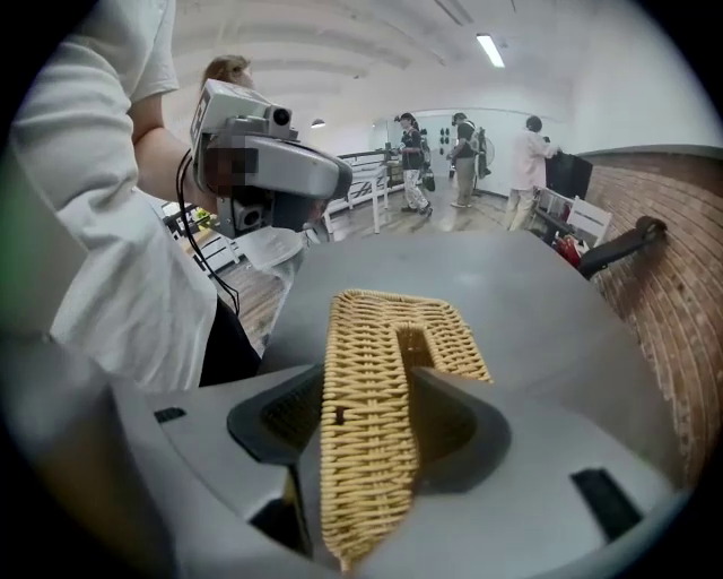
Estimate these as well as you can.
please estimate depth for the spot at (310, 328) around 29.6 centimeters
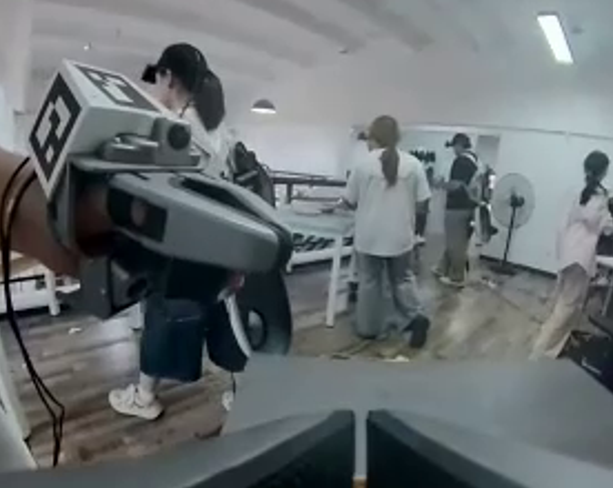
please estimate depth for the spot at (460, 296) around 349.2 centimeters
